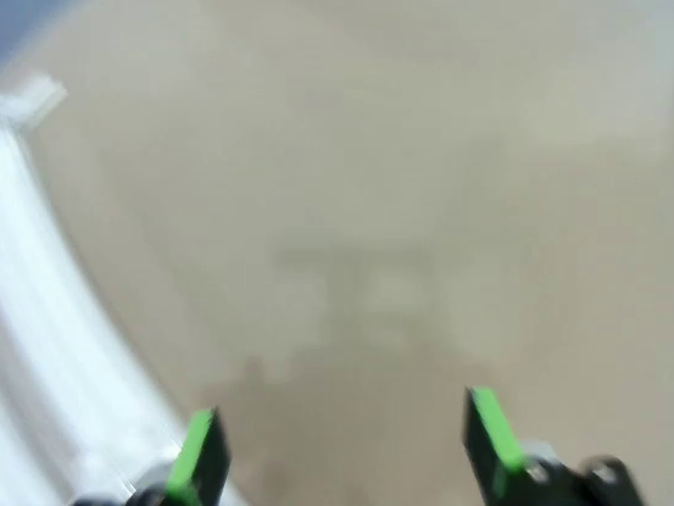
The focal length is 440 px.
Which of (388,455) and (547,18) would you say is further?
(547,18)

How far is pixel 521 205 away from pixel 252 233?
15.0 cm

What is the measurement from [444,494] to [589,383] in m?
0.107

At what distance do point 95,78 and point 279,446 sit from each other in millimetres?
263

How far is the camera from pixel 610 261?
229 mm

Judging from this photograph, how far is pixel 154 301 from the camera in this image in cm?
23.3

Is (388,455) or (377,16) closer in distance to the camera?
(388,455)

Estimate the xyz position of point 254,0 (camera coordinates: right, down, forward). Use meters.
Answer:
(-0.053, -0.166, 0.254)

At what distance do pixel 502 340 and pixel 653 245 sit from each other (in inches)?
4.80

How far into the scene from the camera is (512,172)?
0.235 metres

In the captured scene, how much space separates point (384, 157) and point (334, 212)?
0.136ft

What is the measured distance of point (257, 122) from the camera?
24.3 cm

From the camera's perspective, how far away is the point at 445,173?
0.236 m

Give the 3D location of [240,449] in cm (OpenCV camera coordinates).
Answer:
(-5.4, 10.8, 22.3)

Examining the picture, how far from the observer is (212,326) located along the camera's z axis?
0.231 m

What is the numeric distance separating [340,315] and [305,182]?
74 mm

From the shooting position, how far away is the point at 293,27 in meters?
0.250

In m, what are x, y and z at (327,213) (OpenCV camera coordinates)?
(-0.005, -0.021, 0.236)

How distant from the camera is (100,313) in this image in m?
0.228

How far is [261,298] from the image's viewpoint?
232mm
